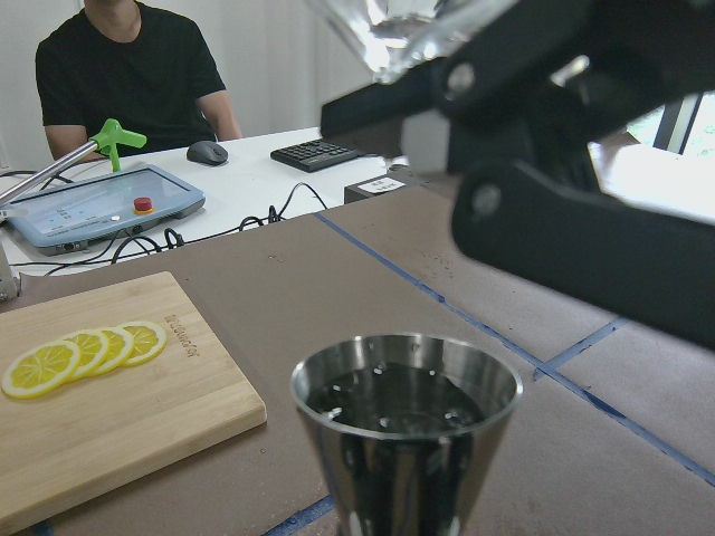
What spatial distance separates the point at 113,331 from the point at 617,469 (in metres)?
0.420

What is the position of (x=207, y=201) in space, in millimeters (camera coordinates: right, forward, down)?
(-296, 1018, -136)

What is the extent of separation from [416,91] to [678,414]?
17.33 inches

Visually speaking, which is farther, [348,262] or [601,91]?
[348,262]

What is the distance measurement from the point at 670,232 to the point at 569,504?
0.346 meters

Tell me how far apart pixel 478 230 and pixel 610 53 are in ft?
0.120

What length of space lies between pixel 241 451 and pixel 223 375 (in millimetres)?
69

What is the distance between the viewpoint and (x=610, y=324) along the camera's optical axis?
53.9 centimetres

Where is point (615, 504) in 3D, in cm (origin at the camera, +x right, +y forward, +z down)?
(17.6, 35.5, 16.0)

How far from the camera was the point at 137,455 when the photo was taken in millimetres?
353

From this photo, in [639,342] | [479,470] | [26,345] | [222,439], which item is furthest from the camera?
[639,342]

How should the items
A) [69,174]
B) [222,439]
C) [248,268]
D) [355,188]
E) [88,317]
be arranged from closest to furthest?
1. [222,439]
2. [88,317]
3. [248,268]
4. [355,188]
5. [69,174]

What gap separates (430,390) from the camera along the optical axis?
5.32 inches

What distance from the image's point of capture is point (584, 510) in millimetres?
349

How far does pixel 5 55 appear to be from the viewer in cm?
197.2

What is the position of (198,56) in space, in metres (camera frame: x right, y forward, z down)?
(-0.452, 1.468, -0.607)

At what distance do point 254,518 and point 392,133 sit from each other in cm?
29.7

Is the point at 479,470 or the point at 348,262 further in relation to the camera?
the point at 348,262

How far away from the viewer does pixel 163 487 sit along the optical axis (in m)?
0.352

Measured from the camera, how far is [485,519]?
1.118 ft

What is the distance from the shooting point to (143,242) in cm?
85.1

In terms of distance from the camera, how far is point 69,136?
1.361 m

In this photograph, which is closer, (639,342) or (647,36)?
(647,36)
